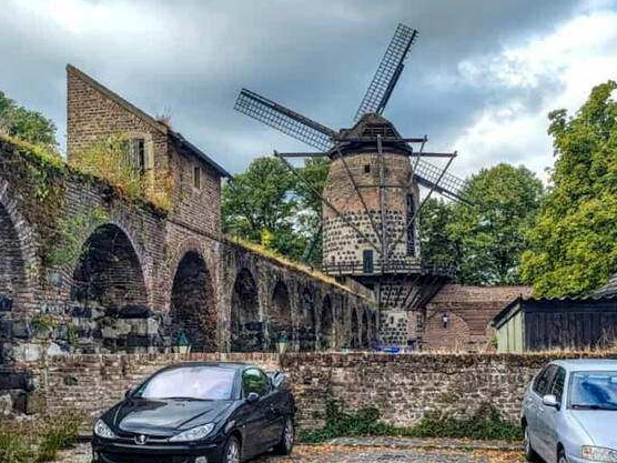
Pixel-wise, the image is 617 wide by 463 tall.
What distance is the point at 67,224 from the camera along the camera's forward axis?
13.8 metres

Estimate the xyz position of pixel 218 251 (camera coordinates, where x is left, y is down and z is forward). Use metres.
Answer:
(2.60, 0.58, 22.24)

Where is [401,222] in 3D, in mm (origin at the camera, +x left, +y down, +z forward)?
(-4813, -437, 41695)

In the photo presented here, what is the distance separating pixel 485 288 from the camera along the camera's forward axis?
2085 inches

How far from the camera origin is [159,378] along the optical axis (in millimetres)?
10689

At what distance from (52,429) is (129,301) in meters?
5.29

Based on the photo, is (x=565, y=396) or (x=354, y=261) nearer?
(x=565, y=396)

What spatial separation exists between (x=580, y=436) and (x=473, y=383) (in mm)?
5515

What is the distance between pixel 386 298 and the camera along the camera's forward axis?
40786mm

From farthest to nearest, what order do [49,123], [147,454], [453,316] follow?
[453,316]
[49,123]
[147,454]

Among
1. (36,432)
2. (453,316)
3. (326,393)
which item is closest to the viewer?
(36,432)

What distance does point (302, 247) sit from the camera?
5751 cm

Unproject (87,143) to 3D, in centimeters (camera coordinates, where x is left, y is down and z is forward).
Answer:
(628, -249, 2180)

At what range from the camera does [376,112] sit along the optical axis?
142 ft

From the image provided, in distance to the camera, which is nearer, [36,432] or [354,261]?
[36,432]

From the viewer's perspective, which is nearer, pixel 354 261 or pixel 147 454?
pixel 147 454

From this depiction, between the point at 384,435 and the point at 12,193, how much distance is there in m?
7.48

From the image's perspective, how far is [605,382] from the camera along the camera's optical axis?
937cm

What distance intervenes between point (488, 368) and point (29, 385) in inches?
308

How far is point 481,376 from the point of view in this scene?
1366 cm

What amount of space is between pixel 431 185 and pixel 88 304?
34116 millimetres

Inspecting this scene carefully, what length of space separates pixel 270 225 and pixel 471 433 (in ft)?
152

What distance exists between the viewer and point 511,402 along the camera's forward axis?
13.6 metres
